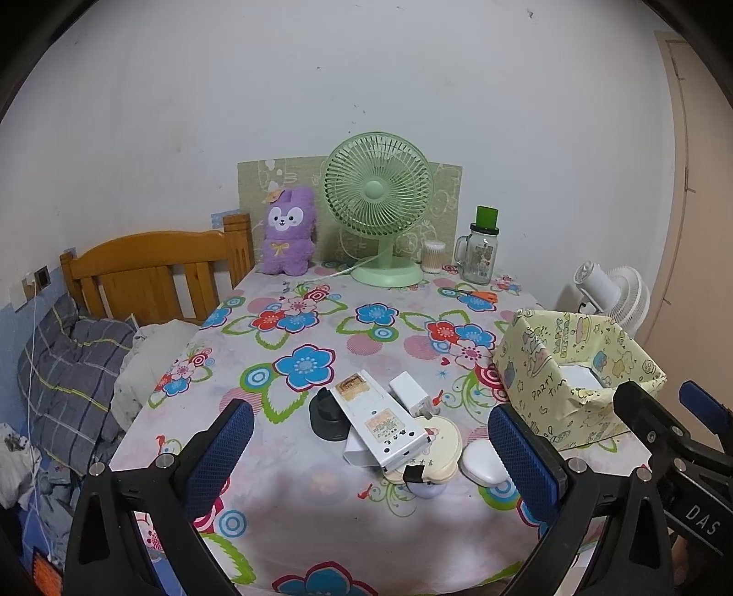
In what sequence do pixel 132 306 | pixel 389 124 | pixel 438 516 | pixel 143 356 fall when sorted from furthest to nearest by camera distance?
pixel 132 306, pixel 389 124, pixel 143 356, pixel 438 516

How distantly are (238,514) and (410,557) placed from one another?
0.151 m

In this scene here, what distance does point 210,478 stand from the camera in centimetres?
6.8

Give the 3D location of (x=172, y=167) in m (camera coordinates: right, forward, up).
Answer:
(-0.578, 0.582, 0.446)

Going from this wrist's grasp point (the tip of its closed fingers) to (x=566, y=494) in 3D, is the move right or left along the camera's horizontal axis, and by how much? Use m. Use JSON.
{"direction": "right", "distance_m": 0.054}

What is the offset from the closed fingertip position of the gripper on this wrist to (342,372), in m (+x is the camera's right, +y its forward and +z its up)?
(-0.035, 0.235, -0.034)

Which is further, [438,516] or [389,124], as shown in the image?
[389,124]

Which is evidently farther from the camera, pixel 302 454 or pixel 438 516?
pixel 302 454

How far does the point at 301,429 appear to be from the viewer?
0.920 ft

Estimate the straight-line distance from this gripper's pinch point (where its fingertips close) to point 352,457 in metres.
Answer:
0.144

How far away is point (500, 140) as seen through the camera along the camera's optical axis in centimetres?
59.6

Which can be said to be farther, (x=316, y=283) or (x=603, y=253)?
(x=603, y=253)

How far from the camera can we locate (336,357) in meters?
0.392

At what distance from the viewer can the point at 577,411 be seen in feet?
0.656

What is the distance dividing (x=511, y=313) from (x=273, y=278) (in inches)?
21.33

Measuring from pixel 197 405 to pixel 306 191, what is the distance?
55.3 cm

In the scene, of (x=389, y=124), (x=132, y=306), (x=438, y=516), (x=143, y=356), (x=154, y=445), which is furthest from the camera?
(x=132, y=306)

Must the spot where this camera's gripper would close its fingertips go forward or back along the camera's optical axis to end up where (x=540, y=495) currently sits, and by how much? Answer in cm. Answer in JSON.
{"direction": "back", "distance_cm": 7.1}

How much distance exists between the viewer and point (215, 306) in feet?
2.552

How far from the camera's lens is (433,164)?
0.640 metres

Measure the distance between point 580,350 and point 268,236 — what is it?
68.4cm

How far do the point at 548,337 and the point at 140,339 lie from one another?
0.873 metres

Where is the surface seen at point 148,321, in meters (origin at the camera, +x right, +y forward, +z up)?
(-0.788, 0.779, -0.004)

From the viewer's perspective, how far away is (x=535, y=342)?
265 mm

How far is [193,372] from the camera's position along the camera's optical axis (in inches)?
13.47

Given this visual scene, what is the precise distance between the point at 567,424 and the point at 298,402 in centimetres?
29.4

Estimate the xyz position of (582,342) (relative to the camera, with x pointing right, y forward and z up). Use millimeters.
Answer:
(320, 336, -34)
